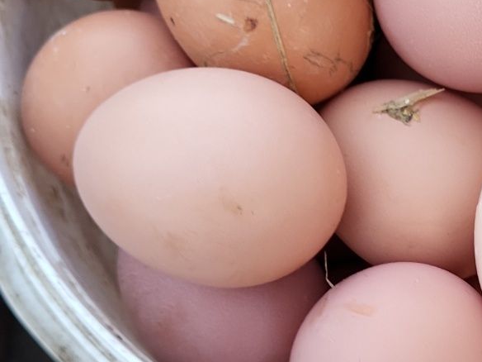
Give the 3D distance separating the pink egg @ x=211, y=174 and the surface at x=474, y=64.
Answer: 6.2 cm
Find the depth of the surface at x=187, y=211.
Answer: 27.1 cm
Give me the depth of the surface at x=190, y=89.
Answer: 27.4 cm
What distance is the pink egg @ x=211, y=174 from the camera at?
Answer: 27.0 cm
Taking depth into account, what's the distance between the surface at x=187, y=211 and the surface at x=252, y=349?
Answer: 4.1 cm
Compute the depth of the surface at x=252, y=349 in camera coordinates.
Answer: 29.8 cm
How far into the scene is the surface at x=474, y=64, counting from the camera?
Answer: 29.4 cm
